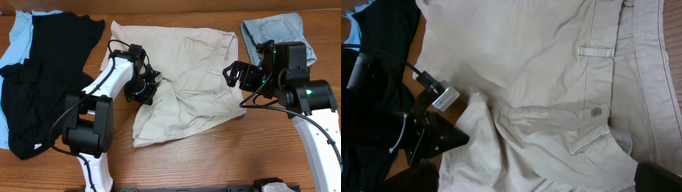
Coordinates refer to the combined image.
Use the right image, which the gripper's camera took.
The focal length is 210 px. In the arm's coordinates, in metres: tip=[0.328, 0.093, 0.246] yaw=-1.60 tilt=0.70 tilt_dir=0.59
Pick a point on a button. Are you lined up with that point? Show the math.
Button: at (594, 112)
Spot straight below the gripper: (598, 141)
Offset right in the image ~ -0.021 m
Offset up in the image ~ 0.035 m
Image right, in the arm's axes = (cos(yaw), sin(yaw)) = (cos(-1.60), sin(-1.60)) = (-0.029, -1.000)
Image up, in the arm's axes = (-sin(yaw), cos(yaw)) = (1.000, -0.029)
Move = offset right * image right + offset up * image up = -0.021 * (-0.029, -1.000) + 0.035 * (1.000, -0.029) = (0.036, 0.020) m
Target = tip + move = (0.328, 0.093) + (0.036, 0.020) = (0.364, 0.113) m
Distance to move = sqrt(0.036**2 + 0.020**2) = 0.041 m
Lined up (within 0.02 m)? 0.041 >= 0.02, so no
